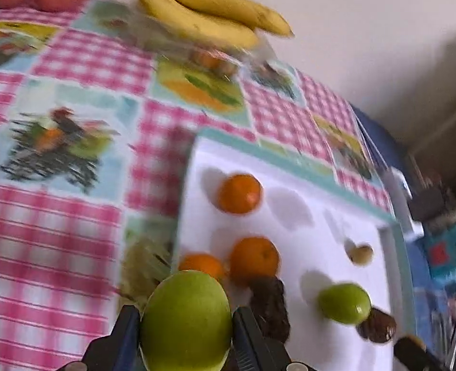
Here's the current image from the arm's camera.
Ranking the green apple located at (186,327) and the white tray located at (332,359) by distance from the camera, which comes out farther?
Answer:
The white tray
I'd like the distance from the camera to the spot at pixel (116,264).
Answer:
0.180 m
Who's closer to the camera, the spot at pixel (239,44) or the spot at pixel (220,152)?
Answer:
The spot at pixel (220,152)
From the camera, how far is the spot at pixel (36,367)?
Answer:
0.118 m
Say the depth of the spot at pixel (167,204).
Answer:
0.225 m
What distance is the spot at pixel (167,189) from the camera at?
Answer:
0.232 m
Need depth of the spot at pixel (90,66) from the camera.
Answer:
0.265 m
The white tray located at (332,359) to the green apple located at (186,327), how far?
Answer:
0.194 m
